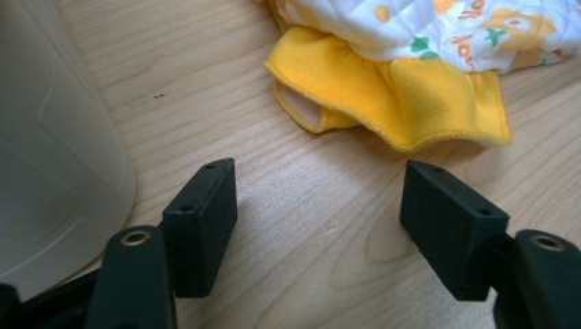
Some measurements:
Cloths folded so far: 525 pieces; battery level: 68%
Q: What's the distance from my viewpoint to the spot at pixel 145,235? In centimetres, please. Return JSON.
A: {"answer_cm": 6.3}
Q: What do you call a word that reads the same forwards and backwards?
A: A palindrome
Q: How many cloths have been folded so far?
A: So far, 525 pieces have been folded.
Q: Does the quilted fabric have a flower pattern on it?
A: Yes, it does
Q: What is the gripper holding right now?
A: Nothing, it's empty
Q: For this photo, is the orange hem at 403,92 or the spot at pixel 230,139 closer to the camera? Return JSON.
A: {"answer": "orange hem at 403,92"}
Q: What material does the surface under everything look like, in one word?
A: Wood
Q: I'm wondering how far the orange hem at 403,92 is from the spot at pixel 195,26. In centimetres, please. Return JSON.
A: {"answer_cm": 11.9}
